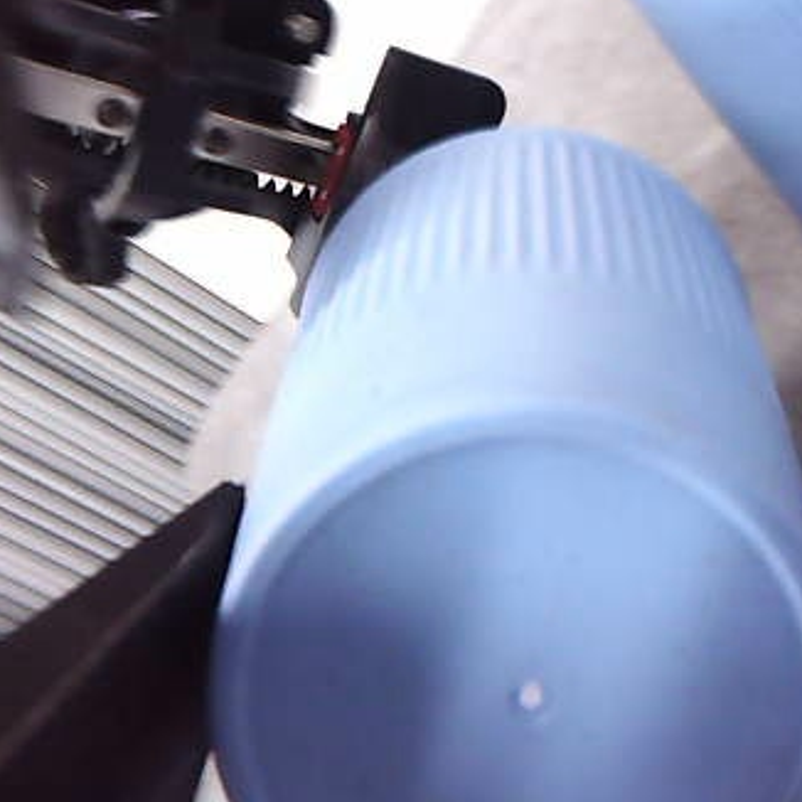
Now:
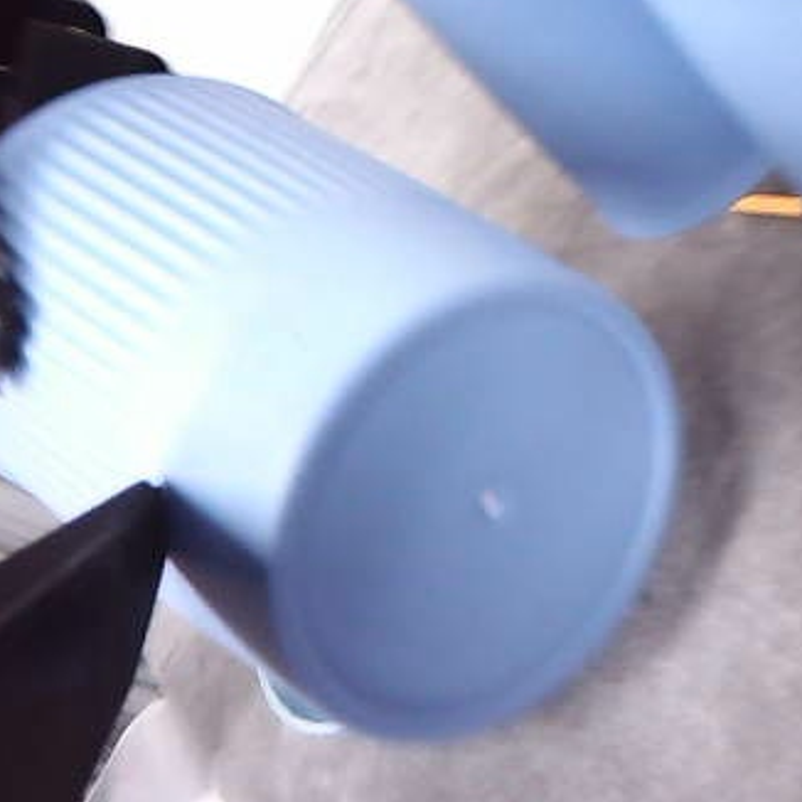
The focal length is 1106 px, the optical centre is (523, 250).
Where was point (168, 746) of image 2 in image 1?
hidden
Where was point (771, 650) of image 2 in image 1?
out of view
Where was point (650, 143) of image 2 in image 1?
out of view
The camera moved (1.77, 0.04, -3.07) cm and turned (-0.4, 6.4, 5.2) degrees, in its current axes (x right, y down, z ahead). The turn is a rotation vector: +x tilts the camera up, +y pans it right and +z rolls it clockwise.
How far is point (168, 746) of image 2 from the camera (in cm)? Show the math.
Match in image 1: hidden, so can't triangulate
Estimated depth: about 47.1 cm
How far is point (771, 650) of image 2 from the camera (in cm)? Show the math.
Match in image 1: out of view, so can't triangulate
Estimated depth: about 25.6 cm
